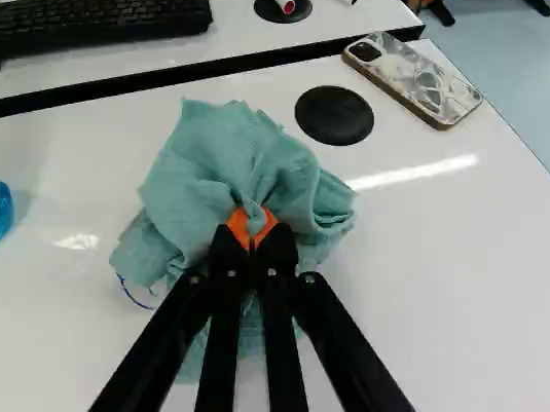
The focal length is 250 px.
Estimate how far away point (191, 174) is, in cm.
15.3
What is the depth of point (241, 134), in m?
0.160
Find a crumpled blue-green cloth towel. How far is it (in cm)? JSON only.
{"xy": [221, 160], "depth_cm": 15.2}
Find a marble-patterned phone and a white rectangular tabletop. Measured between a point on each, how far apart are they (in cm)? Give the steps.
Marble-patterned phone: at (415, 82), depth ~ 29.4 cm
White rectangular tabletop: at (415, 269), depth ~ 20.5 cm
Offset in the image plane ~ 20.0 cm
Depth offset = 29.4 - 20.5 = 8.9 cm
Total distance = sqrt(offset in the image plane**2 + depth offset**2) = sqrt(20.0**2 + 8.9**2) = 21.9 cm
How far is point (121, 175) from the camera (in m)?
0.249
